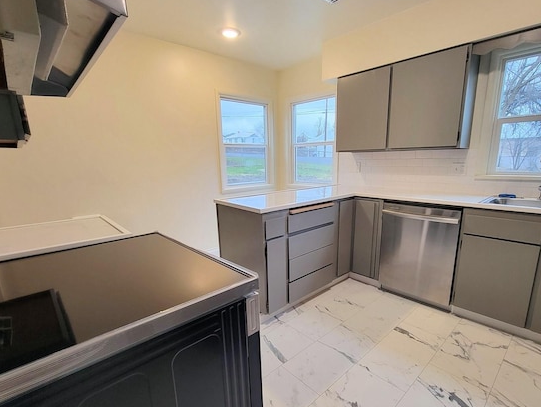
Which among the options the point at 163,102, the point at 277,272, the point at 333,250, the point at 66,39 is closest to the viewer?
the point at 66,39

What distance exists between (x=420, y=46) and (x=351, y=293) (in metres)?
2.34

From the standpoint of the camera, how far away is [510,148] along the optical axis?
7.42 feet

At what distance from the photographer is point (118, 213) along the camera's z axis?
9.83ft

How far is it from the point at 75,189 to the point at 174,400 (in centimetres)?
269

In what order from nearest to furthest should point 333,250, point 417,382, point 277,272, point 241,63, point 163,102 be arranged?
point 417,382 < point 277,272 < point 333,250 < point 163,102 < point 241,63

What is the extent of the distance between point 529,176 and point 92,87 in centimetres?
402

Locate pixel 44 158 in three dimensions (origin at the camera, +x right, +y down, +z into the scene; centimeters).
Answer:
(-202, -40, 258)

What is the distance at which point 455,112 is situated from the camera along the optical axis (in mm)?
2218

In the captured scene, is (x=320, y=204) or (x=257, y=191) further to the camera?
(x=257, y=191)

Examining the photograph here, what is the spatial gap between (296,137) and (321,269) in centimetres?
231

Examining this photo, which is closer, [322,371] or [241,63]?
[322,371]

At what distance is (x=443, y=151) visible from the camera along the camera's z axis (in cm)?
256

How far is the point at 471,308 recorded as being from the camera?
2.03 m

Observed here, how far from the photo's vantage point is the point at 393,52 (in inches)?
100

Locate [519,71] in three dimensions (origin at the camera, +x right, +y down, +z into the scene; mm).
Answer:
(2096, -1102, 2192)

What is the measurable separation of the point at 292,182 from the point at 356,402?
3.20 meters

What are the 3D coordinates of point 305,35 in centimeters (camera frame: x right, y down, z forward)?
(40, -182, 300)

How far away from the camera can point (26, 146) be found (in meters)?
2.51

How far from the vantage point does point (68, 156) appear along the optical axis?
2689 mm

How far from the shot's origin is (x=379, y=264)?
101 inches

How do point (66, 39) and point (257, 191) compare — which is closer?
point (66, 39)

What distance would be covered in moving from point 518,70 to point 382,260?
6.47 feet
